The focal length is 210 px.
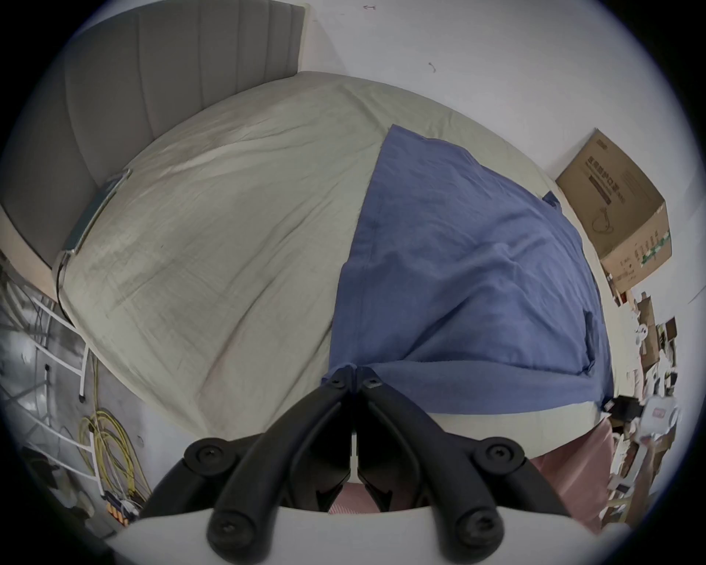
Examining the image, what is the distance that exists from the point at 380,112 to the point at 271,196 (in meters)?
0.393

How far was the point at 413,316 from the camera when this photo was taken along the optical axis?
166 millimetres

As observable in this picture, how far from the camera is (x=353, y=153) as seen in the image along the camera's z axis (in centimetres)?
25.7

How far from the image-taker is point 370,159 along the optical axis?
25.7 cm

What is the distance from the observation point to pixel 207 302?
0.433 ft

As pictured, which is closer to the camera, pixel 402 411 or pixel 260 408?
pixel 402 411

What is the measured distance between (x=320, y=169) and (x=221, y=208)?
0.121m

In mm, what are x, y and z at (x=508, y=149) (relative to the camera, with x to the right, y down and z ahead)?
(644, -556, 590)

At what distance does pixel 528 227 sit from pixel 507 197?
0.073 m

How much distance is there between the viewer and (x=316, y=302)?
0.497ft

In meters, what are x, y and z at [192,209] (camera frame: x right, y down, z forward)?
(-0.166, -0.076, 0.165)

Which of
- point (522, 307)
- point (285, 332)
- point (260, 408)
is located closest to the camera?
point (260, 408)

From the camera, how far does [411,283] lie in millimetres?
178

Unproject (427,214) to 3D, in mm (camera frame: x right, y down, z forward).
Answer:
(84, -79, 222)

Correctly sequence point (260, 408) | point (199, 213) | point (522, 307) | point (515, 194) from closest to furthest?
point (260, 408) < point (199, 213) < point (522, 307) < point (515, 194)

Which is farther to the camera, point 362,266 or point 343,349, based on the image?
point 362,266

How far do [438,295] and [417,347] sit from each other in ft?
0.172

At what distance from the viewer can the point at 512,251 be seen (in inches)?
9.07

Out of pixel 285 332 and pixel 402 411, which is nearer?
pixel 402 411

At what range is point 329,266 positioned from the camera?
6.61 inches

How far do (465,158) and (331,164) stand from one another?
277 mm

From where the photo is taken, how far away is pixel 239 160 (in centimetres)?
21.1

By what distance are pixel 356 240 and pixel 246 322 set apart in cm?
11.4
